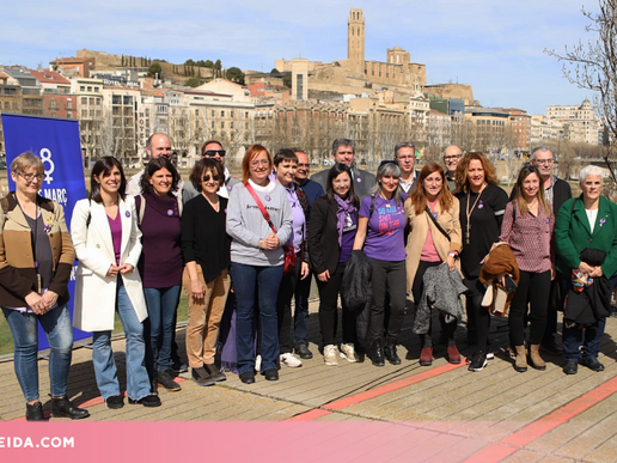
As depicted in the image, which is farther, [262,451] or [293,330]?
[293,330]

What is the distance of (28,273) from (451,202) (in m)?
3.38

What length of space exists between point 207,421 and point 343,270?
6.51 feet

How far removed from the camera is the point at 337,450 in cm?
400

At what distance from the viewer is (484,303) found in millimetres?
5644

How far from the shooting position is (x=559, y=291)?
575 cm

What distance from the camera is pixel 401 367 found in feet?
19.0

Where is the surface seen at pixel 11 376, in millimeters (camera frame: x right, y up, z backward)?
(-2437, -1189, -5727)

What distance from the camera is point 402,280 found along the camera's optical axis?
587 cm

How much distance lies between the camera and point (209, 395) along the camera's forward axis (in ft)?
16.8

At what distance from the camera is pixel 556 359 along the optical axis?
5994 mm

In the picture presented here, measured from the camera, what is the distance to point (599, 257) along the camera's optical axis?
5458 millimetres

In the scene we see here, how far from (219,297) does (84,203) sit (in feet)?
4.25

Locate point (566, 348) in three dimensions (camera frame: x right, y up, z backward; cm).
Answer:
(216, -99, -563)

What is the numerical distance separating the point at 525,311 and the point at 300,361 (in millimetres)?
2000

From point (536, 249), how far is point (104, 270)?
3388 millimetres

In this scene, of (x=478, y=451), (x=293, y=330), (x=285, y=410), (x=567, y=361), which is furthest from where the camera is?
(x=293, y=330)

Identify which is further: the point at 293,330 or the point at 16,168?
the point at 293,330

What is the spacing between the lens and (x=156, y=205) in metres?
5.17

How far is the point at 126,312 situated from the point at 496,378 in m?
2.93

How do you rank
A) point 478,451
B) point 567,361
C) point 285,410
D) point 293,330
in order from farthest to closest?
point 293,330
point 567,361
point 285,410
point 478,451

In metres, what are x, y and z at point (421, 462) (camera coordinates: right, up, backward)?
(0.64, -1.30, -3.81)

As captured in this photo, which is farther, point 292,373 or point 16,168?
point 292,373
